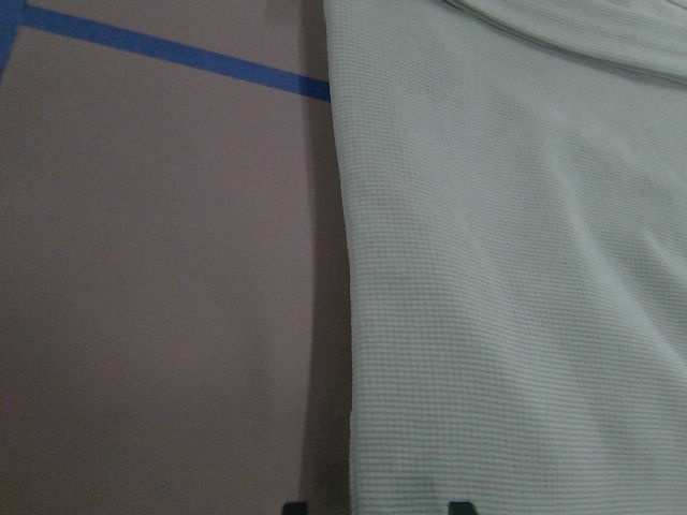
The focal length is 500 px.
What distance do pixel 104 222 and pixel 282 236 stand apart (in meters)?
0.063

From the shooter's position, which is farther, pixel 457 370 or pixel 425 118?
pixel 425 118

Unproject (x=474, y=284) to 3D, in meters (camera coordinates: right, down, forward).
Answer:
(0.050, 0.009, 0.191)

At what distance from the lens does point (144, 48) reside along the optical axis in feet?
0.650

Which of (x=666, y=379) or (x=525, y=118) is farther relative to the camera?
(x=525, y=118)

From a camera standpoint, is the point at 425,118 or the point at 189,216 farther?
the point at 425,118

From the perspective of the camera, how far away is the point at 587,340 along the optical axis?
0.680ft

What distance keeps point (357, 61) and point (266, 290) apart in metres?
0.109

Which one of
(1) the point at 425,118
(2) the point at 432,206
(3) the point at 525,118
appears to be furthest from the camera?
(3) the point at 525,118

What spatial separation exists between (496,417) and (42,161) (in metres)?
0.181

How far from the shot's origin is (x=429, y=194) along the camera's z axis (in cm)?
19.9

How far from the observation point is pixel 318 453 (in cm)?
17.3

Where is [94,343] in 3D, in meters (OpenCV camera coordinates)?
(-0.081, 0.027, 0.163)

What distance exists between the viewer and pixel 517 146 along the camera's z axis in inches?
9.16

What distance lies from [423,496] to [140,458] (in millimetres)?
90

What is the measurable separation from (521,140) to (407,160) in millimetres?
68

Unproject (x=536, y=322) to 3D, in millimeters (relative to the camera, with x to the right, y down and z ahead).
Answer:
(77, 25, 201)

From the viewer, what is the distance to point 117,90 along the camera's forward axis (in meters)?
0.190

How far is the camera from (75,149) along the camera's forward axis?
179 mm

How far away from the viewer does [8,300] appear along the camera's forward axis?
0.159m

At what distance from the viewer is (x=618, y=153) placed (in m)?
0.255

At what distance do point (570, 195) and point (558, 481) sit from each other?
12.8 centimetres

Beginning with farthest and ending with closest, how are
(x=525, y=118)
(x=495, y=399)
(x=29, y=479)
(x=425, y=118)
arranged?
(x=525, y=118), (x=425, y=118), (x=495, y=399), (x=29, y=479)
